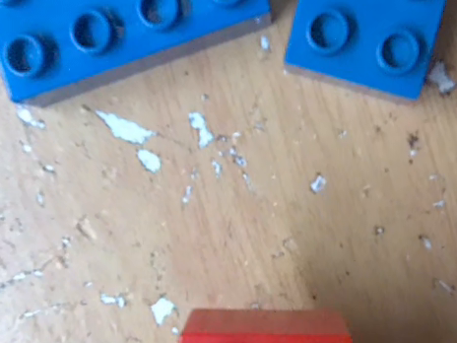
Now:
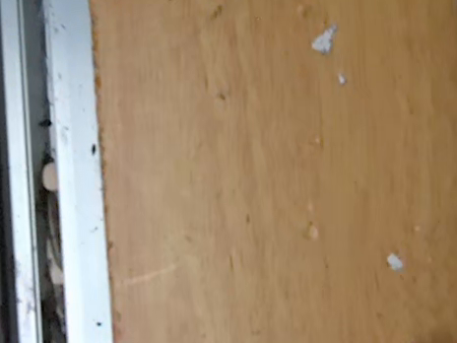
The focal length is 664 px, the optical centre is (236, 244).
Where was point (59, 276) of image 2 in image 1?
out of view
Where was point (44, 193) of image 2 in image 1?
out of view
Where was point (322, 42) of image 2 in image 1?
out of view
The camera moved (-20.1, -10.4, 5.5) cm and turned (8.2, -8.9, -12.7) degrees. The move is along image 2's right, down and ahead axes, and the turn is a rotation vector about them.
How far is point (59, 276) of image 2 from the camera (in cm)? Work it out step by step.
Match in image 1: out of view, so can't triangulate
Estimated depth ≈ 20.6 cm
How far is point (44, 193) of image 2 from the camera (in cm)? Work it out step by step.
Match in image 1: out of view, so can't triangulate
Estimated depth ≈ 21.1 cm
